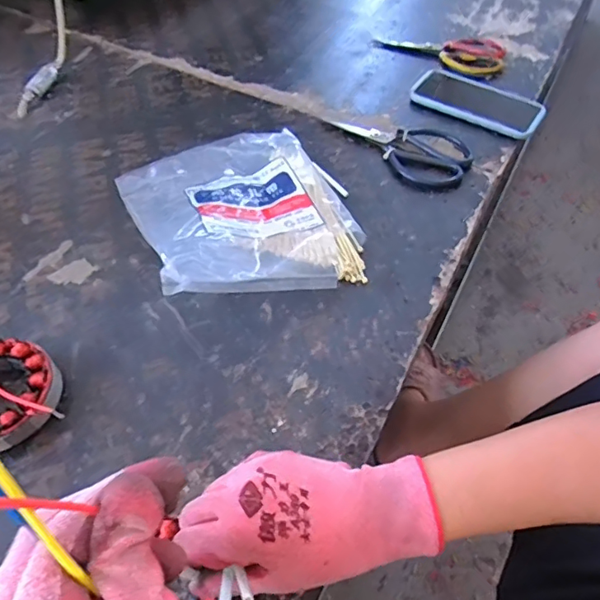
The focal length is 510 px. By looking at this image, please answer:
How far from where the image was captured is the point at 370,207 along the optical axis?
55.1cm

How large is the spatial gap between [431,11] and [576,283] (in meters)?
0.696

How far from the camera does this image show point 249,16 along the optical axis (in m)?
0.823

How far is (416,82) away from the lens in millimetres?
677

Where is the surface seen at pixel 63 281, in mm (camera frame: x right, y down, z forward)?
(-221, -18, 511)

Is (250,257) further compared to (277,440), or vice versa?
(250,257)

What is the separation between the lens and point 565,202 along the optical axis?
1276mm

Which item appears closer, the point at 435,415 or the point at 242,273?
the point at 242,273

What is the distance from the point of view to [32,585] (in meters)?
0.188

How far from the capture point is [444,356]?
105.4 centimetres

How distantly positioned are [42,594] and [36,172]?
52.5 centimetres

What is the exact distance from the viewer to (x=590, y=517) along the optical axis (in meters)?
0.282

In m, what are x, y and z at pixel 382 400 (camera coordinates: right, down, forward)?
(0.069, 0.082, 0.414)

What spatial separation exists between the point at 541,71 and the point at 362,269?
0.465 meters

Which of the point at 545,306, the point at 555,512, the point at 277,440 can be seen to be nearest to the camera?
the point at 555,512

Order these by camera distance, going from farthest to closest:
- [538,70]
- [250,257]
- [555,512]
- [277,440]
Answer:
[538,70]
[250,257]
[277,440]
[555,512]

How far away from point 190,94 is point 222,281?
1.244ft

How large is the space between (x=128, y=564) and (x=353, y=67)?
697mm

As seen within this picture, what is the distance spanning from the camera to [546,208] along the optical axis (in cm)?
126.7

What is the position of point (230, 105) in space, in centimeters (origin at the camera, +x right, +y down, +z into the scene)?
(-8.8, -25.1, 67.1)

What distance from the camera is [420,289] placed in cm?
47.9

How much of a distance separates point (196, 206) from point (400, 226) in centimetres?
20.7

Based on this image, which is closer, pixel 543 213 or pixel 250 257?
pixel 250 257
